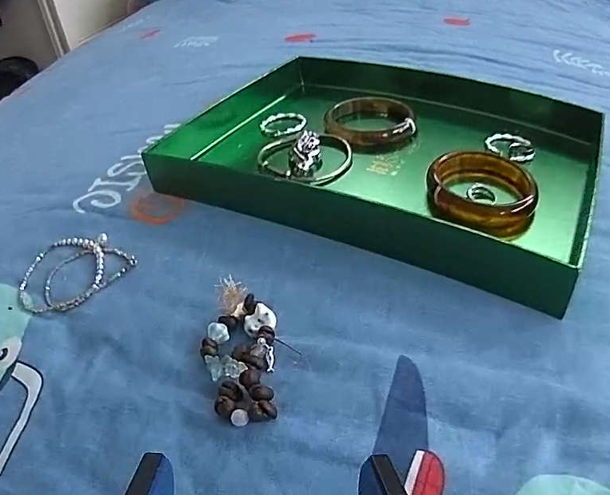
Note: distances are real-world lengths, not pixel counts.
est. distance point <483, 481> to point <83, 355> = 8.6 inches
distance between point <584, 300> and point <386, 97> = 11.1 inches
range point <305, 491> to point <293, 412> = 1.5 inches
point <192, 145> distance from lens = 15.3 inches
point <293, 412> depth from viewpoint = 8.2 inches
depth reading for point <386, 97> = 17.7 inches
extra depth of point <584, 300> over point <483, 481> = 2.6 inches
